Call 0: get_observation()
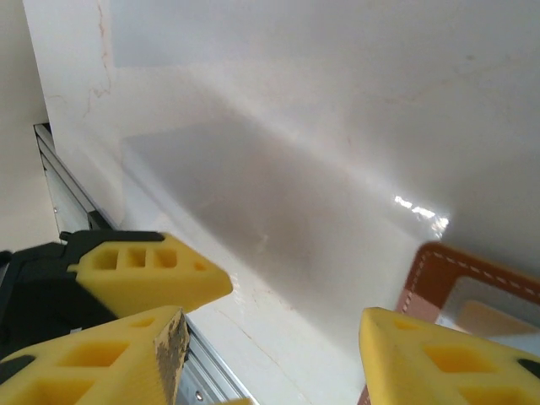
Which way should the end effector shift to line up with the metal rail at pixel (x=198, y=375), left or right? left
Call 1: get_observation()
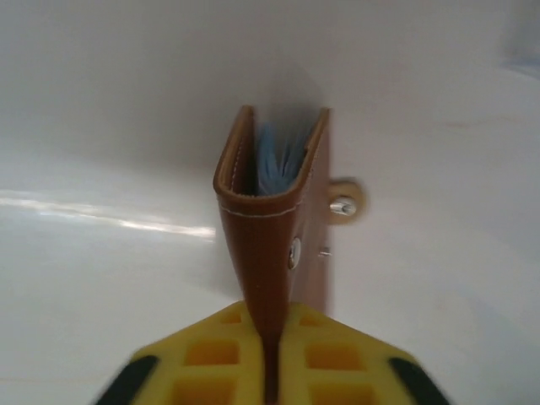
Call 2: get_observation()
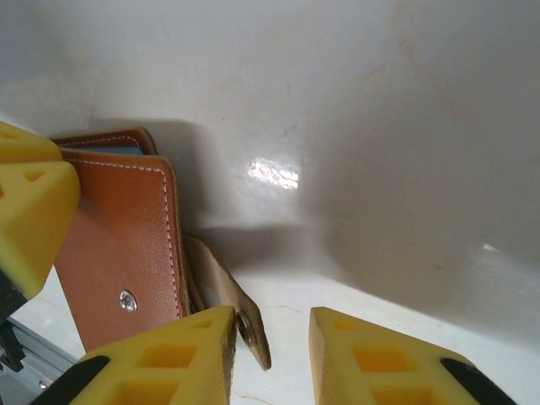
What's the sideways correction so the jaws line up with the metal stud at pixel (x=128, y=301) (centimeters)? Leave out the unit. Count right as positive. -5.5
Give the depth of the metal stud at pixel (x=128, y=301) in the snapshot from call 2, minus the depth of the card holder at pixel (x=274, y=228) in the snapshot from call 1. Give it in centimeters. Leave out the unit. 5.2
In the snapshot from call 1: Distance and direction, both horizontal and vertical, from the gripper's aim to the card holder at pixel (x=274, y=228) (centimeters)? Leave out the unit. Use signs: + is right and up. [0.0, 3.4]
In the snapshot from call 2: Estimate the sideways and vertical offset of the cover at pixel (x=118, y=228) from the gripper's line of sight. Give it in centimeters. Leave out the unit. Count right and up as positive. [-5.2, 1.4]
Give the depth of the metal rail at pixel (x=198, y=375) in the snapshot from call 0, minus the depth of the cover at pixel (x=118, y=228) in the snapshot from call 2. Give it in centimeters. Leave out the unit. 18.6
